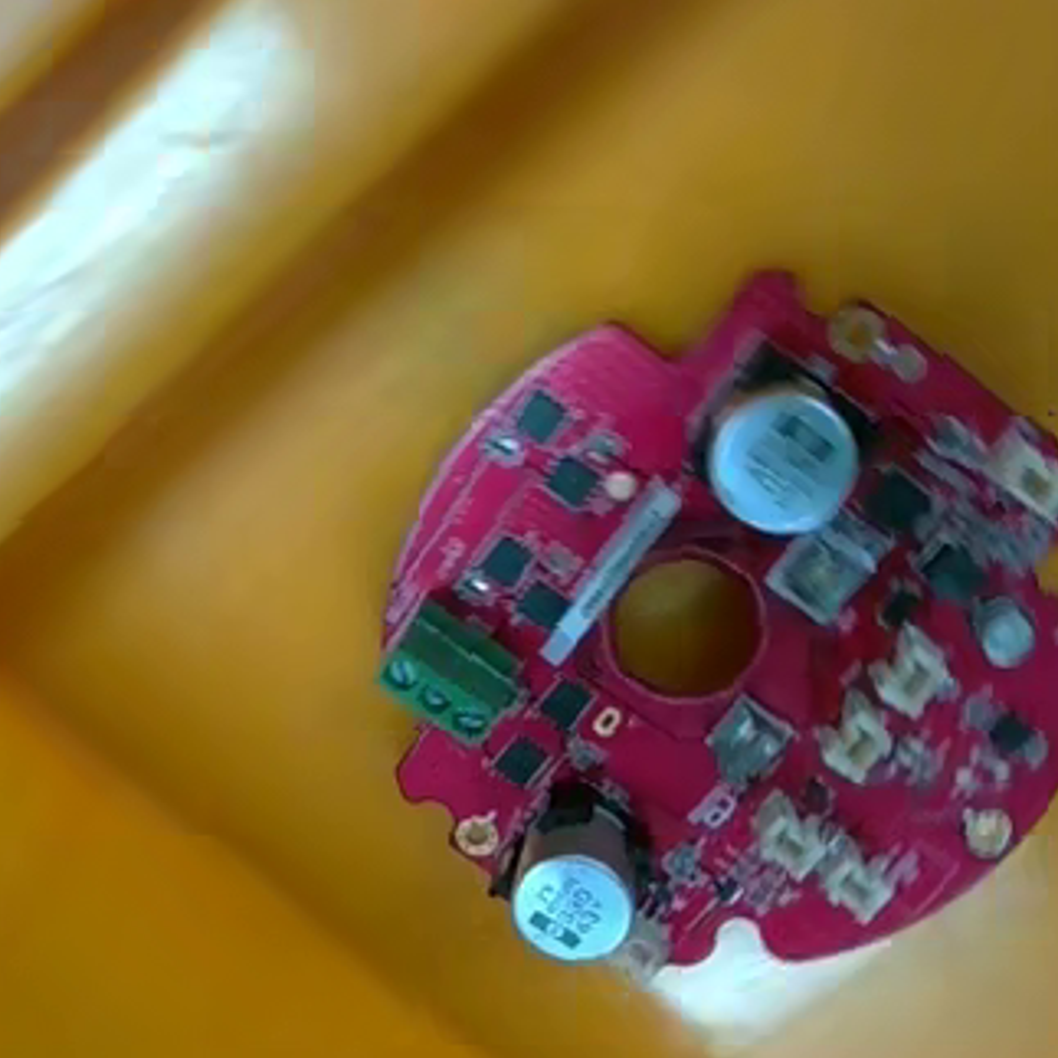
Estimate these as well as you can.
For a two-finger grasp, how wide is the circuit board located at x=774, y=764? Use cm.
8.2 cm
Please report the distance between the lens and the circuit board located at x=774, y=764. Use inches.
6.7 in
